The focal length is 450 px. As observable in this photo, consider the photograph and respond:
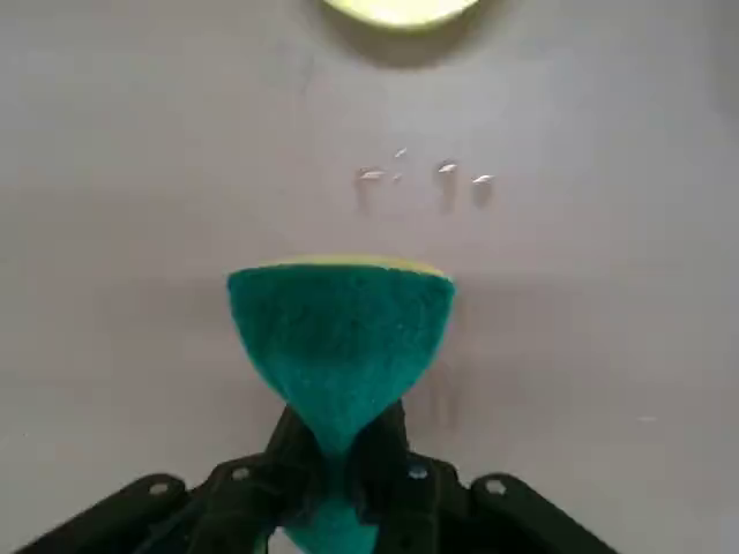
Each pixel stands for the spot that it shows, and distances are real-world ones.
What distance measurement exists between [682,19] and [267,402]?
1.043 ft

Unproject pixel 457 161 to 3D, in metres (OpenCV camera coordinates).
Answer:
(0.048, -0.068, 0.250)

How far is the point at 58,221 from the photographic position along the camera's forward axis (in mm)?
280

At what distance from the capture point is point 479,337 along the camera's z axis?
0.268 m

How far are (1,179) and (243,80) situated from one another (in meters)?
0.169

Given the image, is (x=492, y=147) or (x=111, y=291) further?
(x=111, y=291)

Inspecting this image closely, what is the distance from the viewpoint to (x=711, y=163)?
238 millimetres

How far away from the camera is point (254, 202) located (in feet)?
0.872

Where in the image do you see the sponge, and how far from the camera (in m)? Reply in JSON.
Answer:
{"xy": [341, 335], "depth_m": 0.122}

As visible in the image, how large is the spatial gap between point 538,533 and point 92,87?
312 millimetres

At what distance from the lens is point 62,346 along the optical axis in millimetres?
296

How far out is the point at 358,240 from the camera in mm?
264

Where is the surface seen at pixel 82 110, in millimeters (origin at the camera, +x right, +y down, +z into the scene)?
(-174, -103, 265)

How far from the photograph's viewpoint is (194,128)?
26.1 centimetres

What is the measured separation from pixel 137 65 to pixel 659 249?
316 mm

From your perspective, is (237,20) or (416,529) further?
(237,20)

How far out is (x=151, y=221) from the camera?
10.78 inches

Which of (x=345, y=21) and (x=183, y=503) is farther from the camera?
(x=345, y=21)
